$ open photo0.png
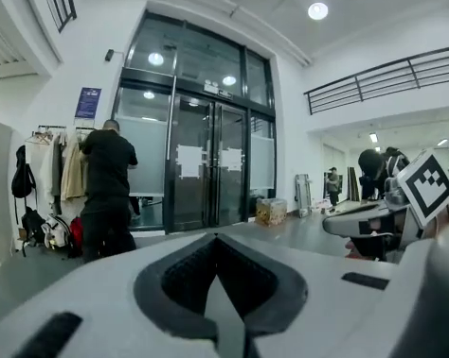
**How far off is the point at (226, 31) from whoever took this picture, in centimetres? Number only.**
263

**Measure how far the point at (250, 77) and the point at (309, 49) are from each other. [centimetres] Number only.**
283

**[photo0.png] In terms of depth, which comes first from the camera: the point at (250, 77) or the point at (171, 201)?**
point at (171, 201)

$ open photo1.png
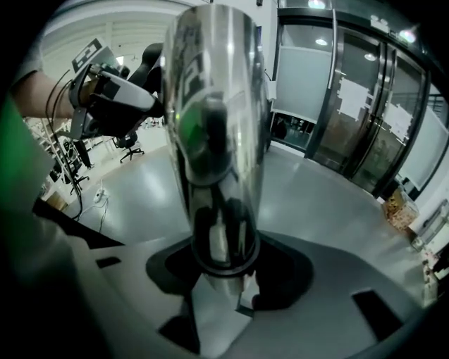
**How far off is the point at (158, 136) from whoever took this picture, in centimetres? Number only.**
335

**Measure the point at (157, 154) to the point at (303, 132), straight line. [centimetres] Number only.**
284

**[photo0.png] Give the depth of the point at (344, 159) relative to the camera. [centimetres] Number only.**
685

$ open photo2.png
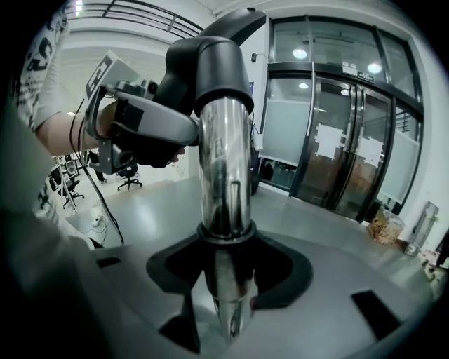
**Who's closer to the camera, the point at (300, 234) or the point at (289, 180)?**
point at (300, 234)

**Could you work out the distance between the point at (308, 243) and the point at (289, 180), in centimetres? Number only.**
145

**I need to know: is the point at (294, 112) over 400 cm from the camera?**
no

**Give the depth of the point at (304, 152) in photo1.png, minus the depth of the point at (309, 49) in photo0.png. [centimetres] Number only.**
-165

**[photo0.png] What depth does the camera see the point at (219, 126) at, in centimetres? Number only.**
287

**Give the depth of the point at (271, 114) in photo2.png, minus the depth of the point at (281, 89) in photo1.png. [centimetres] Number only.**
62

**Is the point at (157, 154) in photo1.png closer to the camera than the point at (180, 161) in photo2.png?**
yes

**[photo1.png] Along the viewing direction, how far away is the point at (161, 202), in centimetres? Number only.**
100

